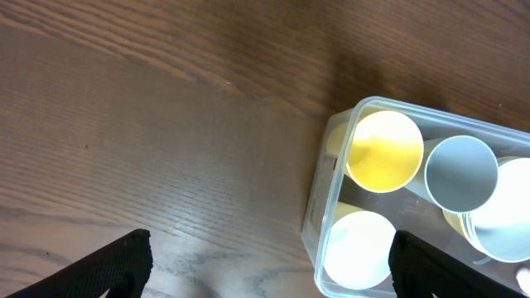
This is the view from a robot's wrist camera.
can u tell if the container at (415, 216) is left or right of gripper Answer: right
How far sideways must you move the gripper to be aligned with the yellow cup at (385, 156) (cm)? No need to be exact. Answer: 13 cm to the right
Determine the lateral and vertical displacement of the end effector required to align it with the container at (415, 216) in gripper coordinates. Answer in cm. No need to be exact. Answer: 20 cm to the right, then 16 cm down
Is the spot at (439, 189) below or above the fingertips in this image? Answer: above
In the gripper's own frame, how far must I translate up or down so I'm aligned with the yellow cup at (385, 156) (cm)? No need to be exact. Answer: 6 cm down
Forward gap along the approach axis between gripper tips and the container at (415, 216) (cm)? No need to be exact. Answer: 21 cm
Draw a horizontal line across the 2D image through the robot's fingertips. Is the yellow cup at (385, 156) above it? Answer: yes
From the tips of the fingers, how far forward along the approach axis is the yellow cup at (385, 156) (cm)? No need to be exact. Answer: 19 cm
